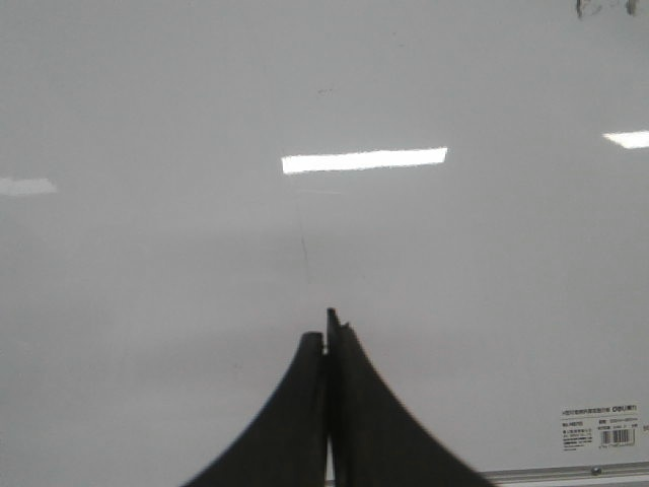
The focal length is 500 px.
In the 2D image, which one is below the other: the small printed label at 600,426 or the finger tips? the small printed label at 600,426
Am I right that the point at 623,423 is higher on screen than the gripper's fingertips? no
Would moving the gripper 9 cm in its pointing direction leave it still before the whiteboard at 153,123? yes
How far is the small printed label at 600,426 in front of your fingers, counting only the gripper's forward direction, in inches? 6.5 in
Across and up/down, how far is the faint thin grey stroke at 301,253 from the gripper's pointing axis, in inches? left 0.7 in, then down 2.0 in
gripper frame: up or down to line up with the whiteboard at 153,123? up
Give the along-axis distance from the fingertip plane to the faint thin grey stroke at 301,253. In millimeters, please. 190 mm
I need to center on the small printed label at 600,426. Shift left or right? right
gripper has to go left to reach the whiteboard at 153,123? yes
